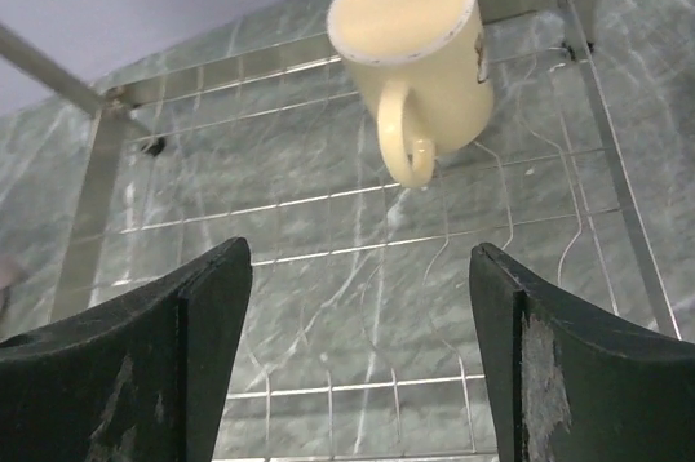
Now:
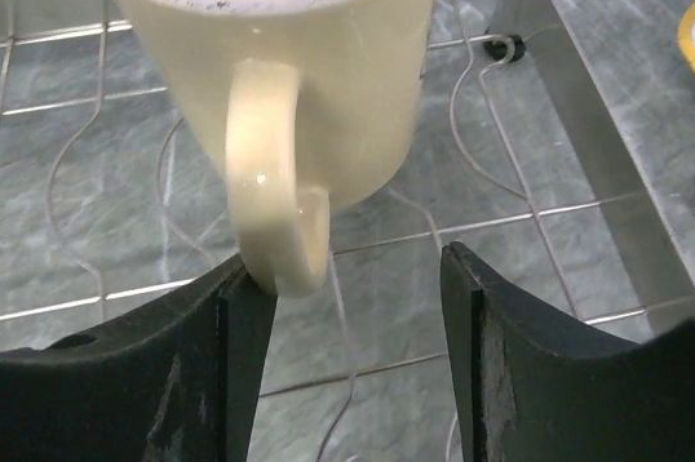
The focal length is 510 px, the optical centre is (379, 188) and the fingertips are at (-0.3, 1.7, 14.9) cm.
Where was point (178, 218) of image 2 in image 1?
[367, 160]
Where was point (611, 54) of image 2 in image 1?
[660, 39]
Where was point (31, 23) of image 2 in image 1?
[292, 62]
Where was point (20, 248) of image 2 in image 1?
[286, 178]
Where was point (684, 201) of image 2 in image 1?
out of view
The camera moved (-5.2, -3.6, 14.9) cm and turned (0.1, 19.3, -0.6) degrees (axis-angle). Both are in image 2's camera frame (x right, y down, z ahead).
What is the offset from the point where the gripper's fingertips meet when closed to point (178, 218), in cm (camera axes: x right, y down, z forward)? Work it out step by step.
In image 1: (367, 160)
Lens distortion: small
With the camera's turn undone = (367, 160) rotated by (-0.1, -19.3, 0.6) degrees = (187, 158)
Shift in y = 158 - 218 = -60 px
Pixels from centre = 158 - 188 = -30 px
Depth = (focal length * move down - pixels from centre * move ahead) / shift = (510 * (-3.6) - (-30) * 14.9) / (-60) = (-1836 - (-447)) / (-60) = -1389 / (-60) = 23.1 cm
Right of the camera = (x - centre x) * depth / focal length = (178 - 379) * 23.1 / 510 = -9.1 cm
Down from the camera = (y - centre y) * depth / focal length = (218 - 188) * 23.1 / 510 = 1.4 cm
Offset = (right, down, depth) - fingertips = (-9.1, 1.4, 23.1) - (-0.3, 1.7, 14.9) = (-8.8, -0.3, 8.2) cm
Is that point where the fingertips would close? no
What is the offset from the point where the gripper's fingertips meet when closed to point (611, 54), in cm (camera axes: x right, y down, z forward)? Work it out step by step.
In image 1: (660, 39)
Lens distortion: small
With the camera's turn undone = (660, 39) rotated by (-0.1, -19.3, 0.6) degrees = (466, 58)
Shift in x = 466 - 611 = -145 px
Pixels from centre = 466 - 379 = 87 px
Depth = (focal length * move right - pixels from centre * move ahead) / shift = (510 * (-5.2) - 87 * 14.9) / (-145) = (-2652 - 1296.3) / (-145) = -3948.3 / (-145) = 27.2 cm
Right of the camera = (x - centre x) * depth / focal length = (611 - 379) * 27.2 / 510 = 12.4 cm
Down from the camera = (y - centre y) * depth / focal length = (54 - 188) * 27.2 / 510 = -7.1 cm
Offset = (right, down, depth) - fingertips = (12.4, -7.1, 27.2) - (-0.3, 1.7, 14.9) = (12.7, -8.8, 12.3) cm
Is that point where the fingertips would close? no
